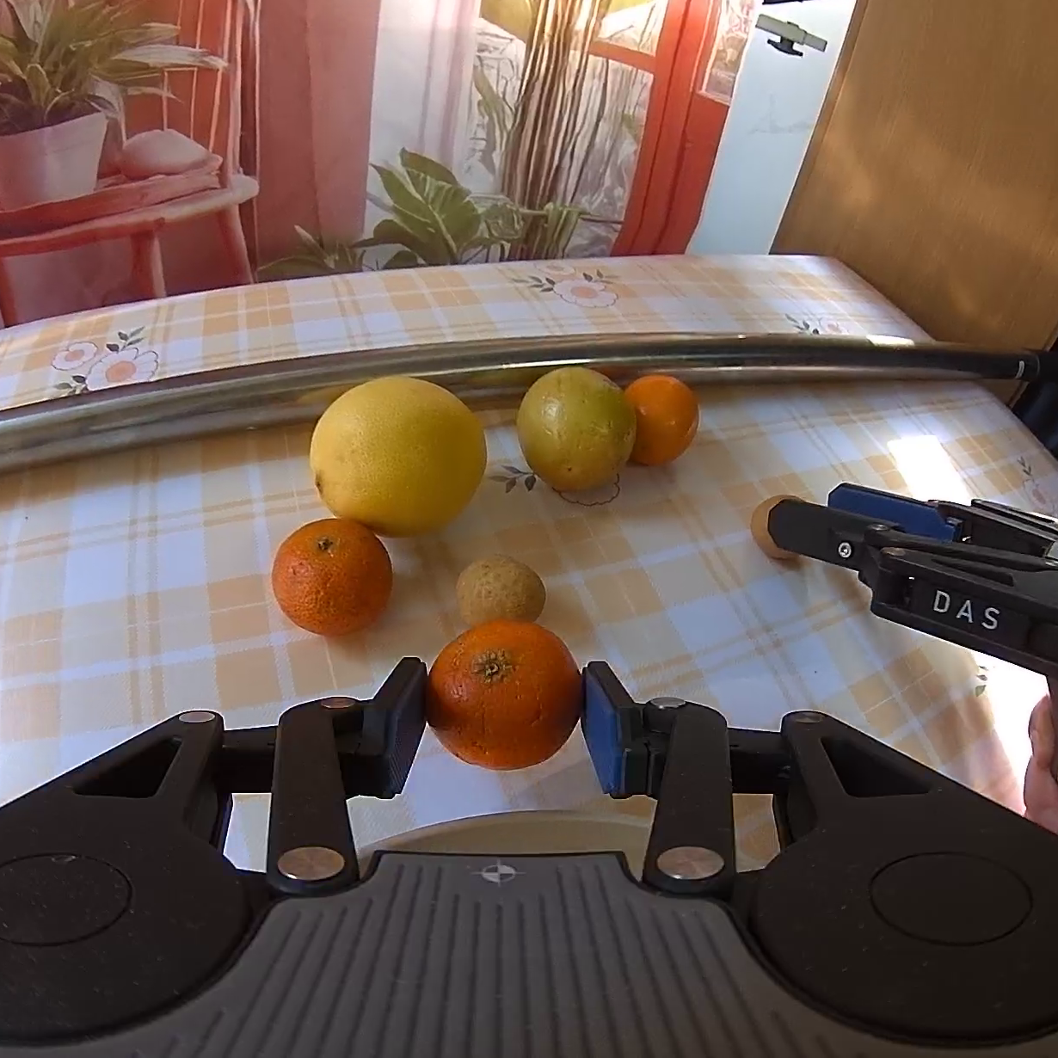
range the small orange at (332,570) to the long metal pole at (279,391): 9.7 cm
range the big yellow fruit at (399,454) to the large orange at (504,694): 9.8 cm
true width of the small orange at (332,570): 3.7 cm
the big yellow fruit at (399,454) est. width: 5.7 cm
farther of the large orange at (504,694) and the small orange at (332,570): the small orange
